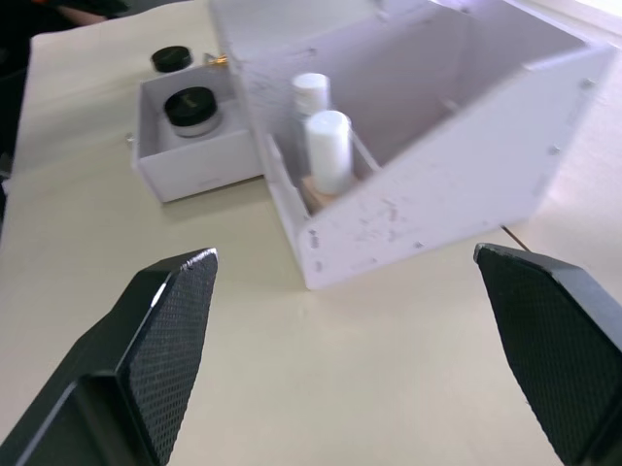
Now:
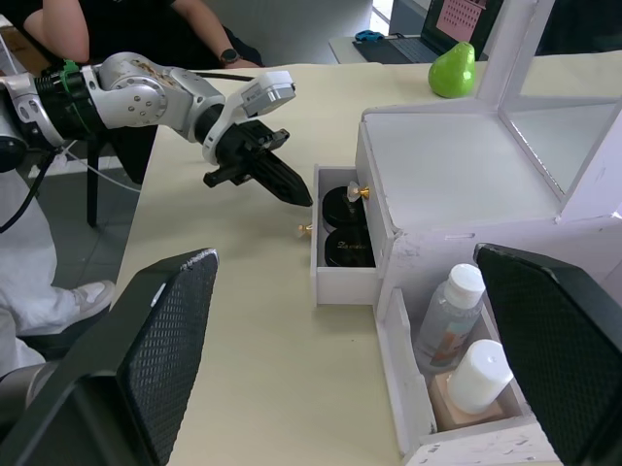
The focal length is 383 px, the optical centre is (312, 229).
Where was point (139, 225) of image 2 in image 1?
[25, 172]
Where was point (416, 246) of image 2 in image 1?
[261, 72]
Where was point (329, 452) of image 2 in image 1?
[238, 295]
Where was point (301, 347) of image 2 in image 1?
[202, 224]
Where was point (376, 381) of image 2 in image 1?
[277, 232]
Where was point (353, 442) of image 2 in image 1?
[260, 282]
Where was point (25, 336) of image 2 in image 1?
out of view
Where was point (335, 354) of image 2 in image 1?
[235, 222]
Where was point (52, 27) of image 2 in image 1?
out of view
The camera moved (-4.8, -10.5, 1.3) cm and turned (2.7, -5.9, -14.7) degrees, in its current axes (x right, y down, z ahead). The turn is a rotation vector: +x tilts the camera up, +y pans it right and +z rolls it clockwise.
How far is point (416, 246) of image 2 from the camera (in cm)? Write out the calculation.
In image 1: (261, 72)
Lens distortion: small
With the camera's turn undone = (261, 72) rotated by (-2.7, 5.9, 14.7) degrees = (339, 90)
Disparity in y = 90 - 246 = -156 px
Pixels from centre = 90 - 229 = -139 px
Depth = (focal length · move down - pixels from centre · move ahead) / disparity = (383 · (-10.5) - (-139) · 1.3) / (-156) = (-4021.5 - (-180.7)) / (-156) = -3840.8 / (-156) = 24.6 cm
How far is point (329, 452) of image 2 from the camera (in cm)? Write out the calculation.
In image 1: (238, 295)
Lens distortion: small
With the camera's turn undone = (238, 295) rotated by (-2.7, 5.9, 14.7) degrees = (261, 296)
Disparity in y = 296 - 452 = -156 px
Pixels from centre = 296 - 229 = 67 px
Depth = (focal length · move down - pixels from centre · move ahead) / disparity = (383 · (-10.5) - 67 · 1.3) / (-156) = (-4021.5 - 87.1) / (-156) = -4108.6 / (-156) = 26.3 cm
